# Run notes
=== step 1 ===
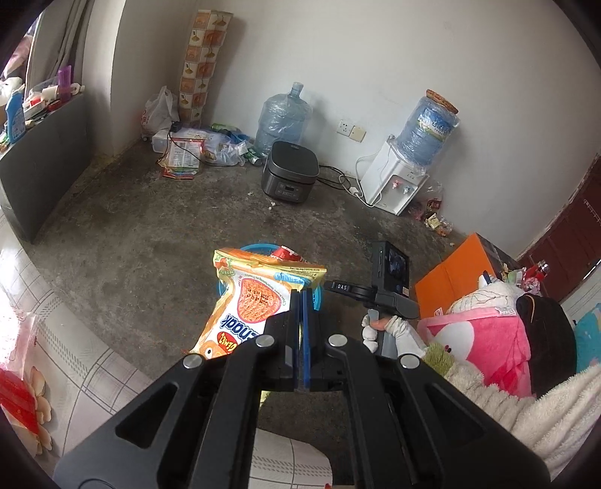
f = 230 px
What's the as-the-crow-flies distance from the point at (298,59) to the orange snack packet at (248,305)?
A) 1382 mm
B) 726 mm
A

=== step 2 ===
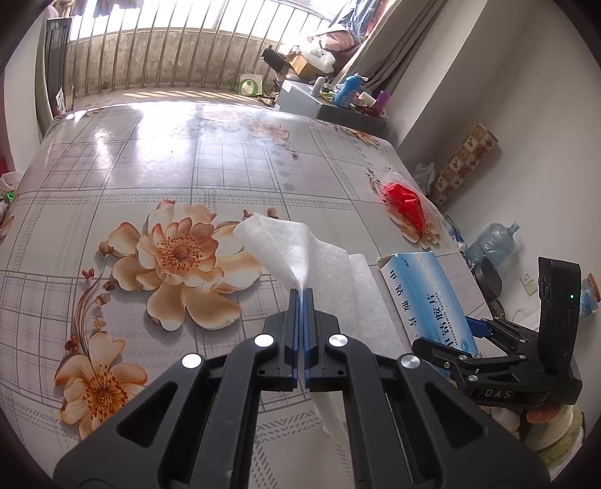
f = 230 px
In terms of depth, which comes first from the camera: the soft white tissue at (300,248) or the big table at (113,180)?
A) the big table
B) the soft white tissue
B

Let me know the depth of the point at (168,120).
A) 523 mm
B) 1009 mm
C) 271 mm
C

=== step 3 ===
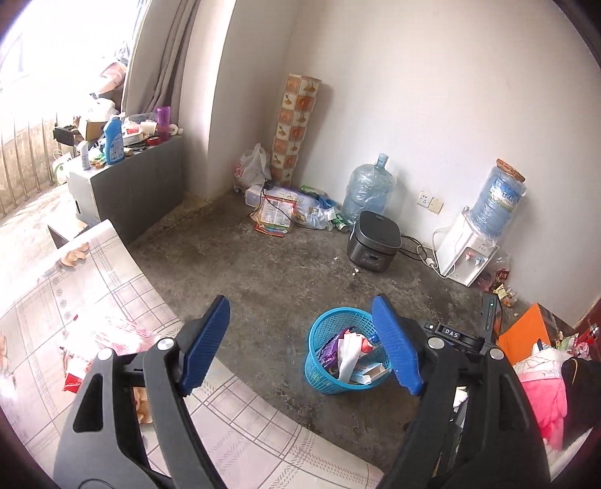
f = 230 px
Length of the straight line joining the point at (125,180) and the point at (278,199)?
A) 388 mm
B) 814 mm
B

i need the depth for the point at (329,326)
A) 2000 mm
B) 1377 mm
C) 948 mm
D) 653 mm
D

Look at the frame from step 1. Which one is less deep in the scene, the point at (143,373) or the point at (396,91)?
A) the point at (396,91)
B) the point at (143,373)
B

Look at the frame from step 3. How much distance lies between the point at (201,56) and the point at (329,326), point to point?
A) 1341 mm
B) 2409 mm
A

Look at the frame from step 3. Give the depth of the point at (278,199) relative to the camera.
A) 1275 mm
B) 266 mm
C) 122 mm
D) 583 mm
A

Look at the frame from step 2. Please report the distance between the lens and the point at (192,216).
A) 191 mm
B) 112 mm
A

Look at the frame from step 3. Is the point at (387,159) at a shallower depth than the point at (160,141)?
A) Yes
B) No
B

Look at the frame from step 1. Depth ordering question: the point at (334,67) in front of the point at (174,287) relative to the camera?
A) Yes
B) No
B

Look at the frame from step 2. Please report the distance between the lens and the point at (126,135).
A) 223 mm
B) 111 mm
A

